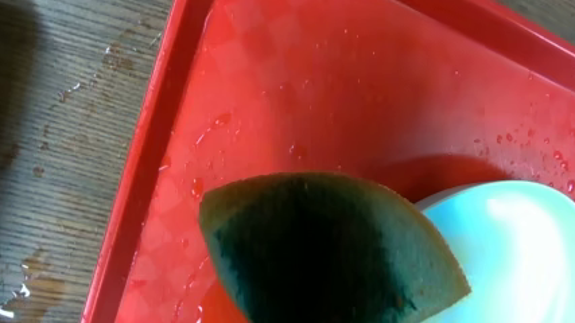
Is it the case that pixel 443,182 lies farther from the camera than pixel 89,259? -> Yes.
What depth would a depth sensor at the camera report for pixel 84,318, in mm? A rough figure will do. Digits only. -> 175
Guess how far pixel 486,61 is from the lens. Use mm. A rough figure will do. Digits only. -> 207
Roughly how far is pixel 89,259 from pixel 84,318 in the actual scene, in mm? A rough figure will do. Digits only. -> 24
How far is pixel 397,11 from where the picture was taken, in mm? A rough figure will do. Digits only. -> 189
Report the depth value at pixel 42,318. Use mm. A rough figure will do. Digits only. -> 187
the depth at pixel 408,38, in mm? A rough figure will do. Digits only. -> 194
